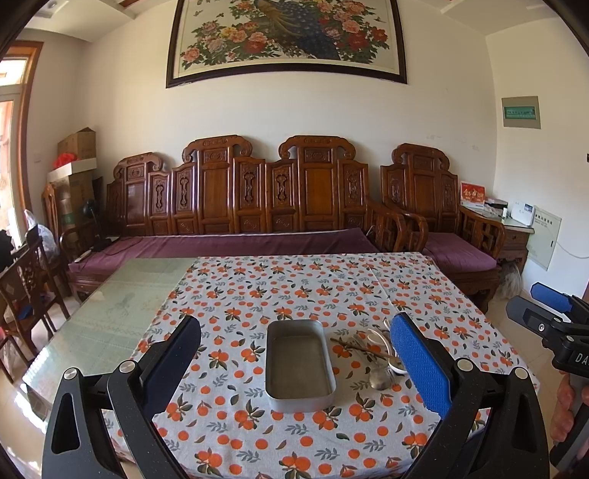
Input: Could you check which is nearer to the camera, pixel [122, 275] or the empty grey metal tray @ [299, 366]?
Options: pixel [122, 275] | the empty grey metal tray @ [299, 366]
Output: the empty grey metal tray @ [299, 366]
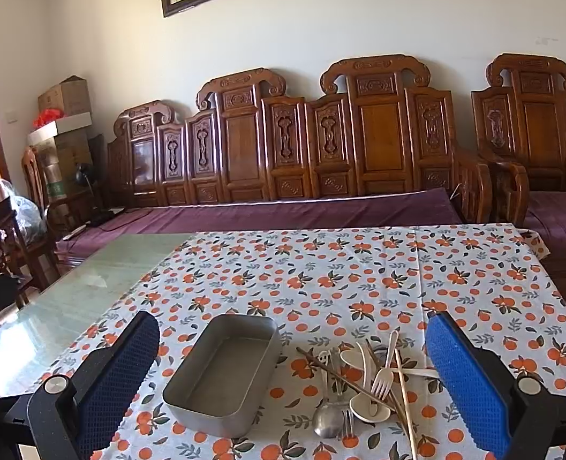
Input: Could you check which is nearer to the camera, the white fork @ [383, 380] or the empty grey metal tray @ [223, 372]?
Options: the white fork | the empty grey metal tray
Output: the white fork
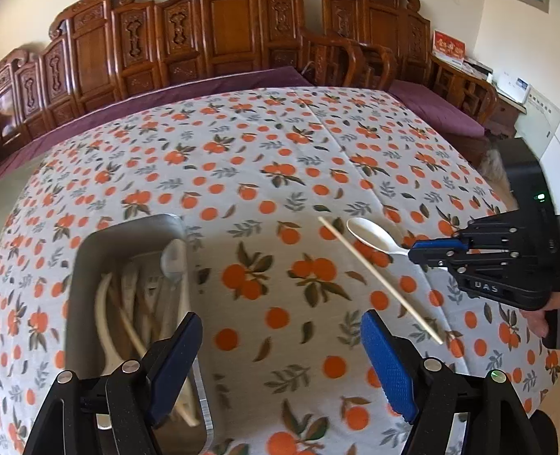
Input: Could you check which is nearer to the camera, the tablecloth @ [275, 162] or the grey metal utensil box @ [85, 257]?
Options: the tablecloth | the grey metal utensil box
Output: the grey metal utensil box
